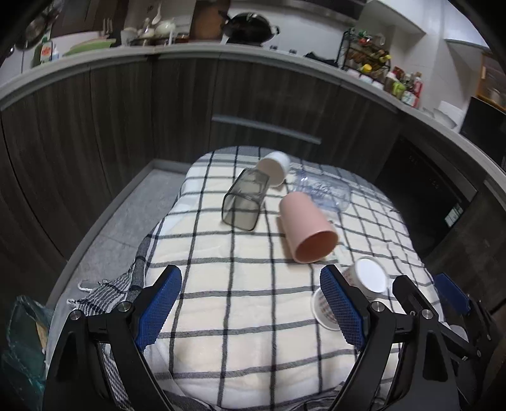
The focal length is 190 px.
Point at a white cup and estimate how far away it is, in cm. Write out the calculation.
Location: (274, 164)
Edges: (266, 155), (284, 178)
Size in the image = sqrt((284 - 266)^2 + (178 - 155)^2) = 29 px
Real size: about 6.0 cm
Distance = focal length * real size / size in the image = 190 * 6.0 / 29 = 39.3 cm
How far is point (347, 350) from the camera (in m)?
0.189
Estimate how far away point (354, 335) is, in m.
0.062
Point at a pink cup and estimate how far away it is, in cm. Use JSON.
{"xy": [301, 229], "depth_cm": 26.4}
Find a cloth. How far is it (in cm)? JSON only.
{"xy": [241, 340], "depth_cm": 19.1}
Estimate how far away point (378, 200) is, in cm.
48.9
